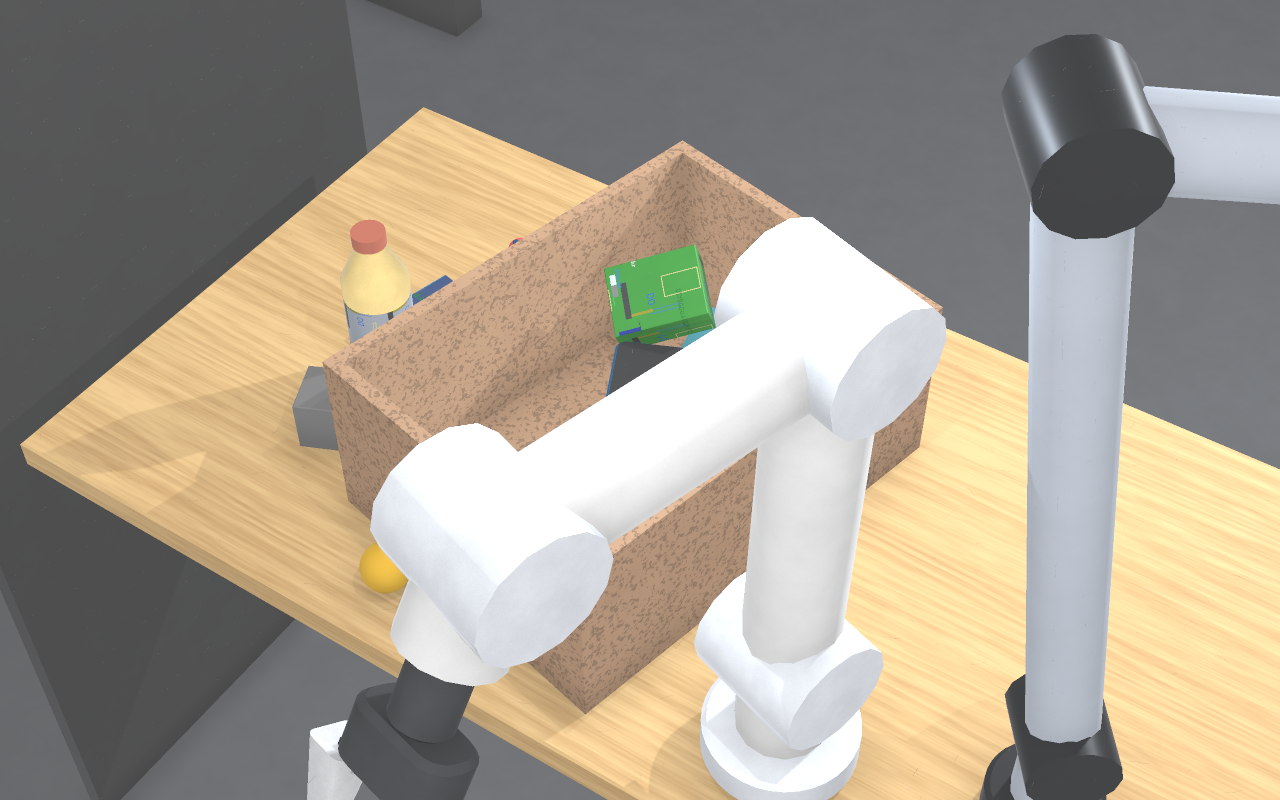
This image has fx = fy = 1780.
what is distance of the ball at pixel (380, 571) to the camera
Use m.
Roughly 1.43 metres.
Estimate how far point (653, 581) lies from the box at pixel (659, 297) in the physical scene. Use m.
Roughly 0.29 metres.
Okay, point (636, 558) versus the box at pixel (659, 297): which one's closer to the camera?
Point (636, 558).
